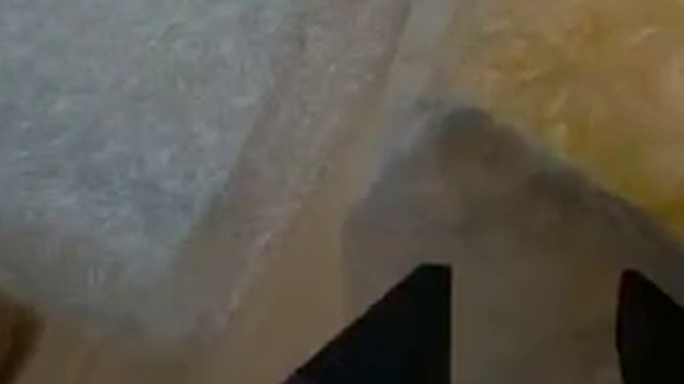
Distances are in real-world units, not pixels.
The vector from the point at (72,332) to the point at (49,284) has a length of 0.013 m.
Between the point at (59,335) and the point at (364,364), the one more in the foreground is the point at (364,364).
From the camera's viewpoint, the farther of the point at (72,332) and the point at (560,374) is the point at (72,332).
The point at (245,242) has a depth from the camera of 0.181 m.
